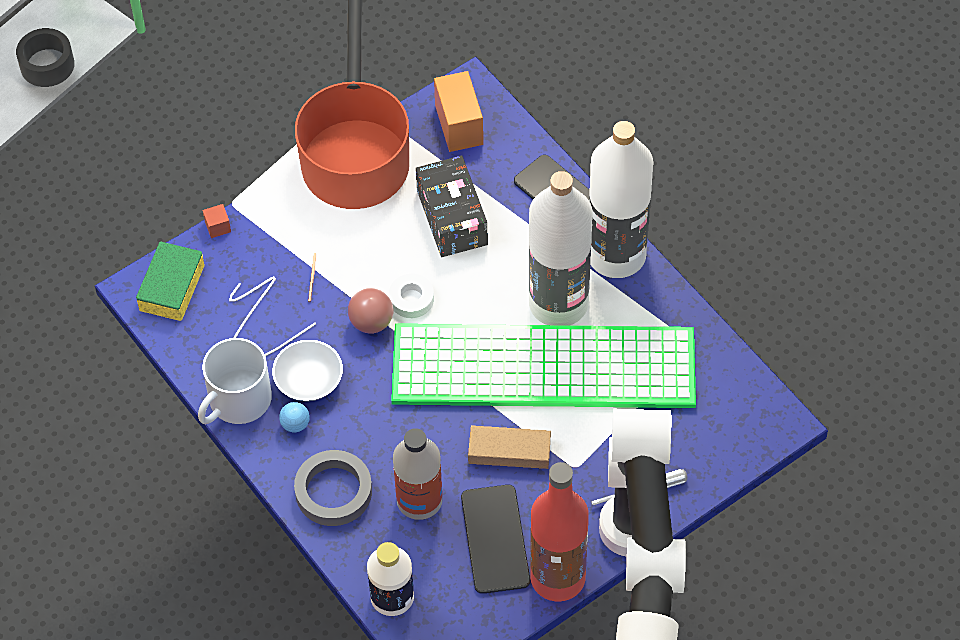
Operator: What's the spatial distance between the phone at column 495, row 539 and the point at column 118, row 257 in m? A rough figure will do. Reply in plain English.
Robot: The point at column 118, row 257 lies at a distance from the phone at column 495, row 539 of about 1.3 m.
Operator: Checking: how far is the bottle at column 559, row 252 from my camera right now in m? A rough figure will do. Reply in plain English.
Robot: The bottle at column 559, row 252 is at a depth of 3.5 m.
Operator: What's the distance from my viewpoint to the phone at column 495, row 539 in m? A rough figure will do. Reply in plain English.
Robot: Looking through the camera, the phone at column 495, row 539 is about 3.5 m away.
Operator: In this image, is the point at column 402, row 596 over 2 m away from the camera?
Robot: yes
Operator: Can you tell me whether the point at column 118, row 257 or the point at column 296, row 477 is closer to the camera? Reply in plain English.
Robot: The nearer to the camera, of the point at column 118, row 257 and the point at column 296, row 477, is the point at column 296, row 477.
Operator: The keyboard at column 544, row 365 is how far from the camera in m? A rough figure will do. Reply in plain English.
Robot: The range from the camera to the keyboard at column 544, row 365 is 3.6 m.
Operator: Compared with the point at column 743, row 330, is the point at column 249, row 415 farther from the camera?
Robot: no
